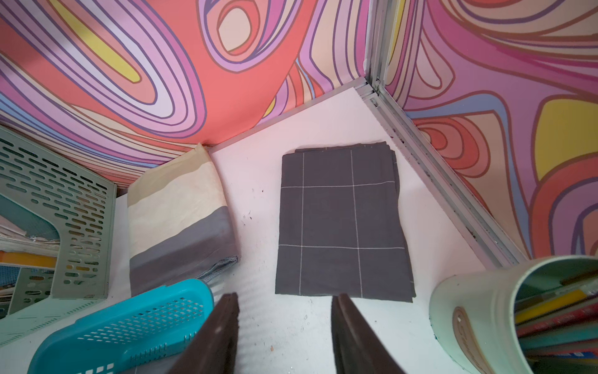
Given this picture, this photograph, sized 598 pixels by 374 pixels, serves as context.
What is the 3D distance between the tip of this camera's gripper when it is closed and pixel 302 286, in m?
0.251

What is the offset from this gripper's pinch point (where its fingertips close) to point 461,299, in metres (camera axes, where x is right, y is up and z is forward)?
(0.167, -0.052, 0.109)

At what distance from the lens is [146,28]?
1.070ft

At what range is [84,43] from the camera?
318 millimetres

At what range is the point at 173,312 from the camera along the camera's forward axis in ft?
1.002

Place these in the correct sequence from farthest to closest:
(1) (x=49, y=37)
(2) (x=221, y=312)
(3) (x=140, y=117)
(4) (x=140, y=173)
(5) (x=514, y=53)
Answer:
(4) (x=140, y=173)
(3) (x=140, y=117)
(1) (x=49, y=37)
(5) (x=514, y=53)
(2) (x=221, y=312)

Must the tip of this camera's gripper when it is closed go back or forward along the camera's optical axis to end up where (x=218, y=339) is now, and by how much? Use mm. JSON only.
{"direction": "back", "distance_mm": 26}

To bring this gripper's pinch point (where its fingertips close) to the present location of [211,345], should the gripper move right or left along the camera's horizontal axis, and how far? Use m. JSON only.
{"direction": "left", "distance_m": 0.025}

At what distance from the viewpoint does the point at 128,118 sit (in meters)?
0.426

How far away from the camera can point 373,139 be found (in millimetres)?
408

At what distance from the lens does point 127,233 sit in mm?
456

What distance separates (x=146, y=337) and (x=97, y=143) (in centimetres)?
37.7

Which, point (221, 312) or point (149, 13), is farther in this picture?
point (149, 13)

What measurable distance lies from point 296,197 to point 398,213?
0.568ft

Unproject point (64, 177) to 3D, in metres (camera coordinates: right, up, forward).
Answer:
(-0.464, 0.018, 0.429)

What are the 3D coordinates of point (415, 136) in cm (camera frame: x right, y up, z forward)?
(24.8, 9.2, 41.3)

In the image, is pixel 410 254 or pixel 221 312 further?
pixel 410 254

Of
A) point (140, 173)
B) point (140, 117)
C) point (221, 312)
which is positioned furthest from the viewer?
point (140, 173)

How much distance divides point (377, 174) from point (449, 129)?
0.129 m

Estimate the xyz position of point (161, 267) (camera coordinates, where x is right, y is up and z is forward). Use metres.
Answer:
(-0.239, -0.139, 0.388)

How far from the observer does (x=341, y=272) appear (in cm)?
32.1

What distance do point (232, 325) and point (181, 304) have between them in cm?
26.6

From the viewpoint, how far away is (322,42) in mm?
420

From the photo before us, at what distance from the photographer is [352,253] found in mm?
327

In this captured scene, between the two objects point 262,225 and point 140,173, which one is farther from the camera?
point 140,173

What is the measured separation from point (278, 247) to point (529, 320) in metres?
0.293

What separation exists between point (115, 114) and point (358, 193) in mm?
487
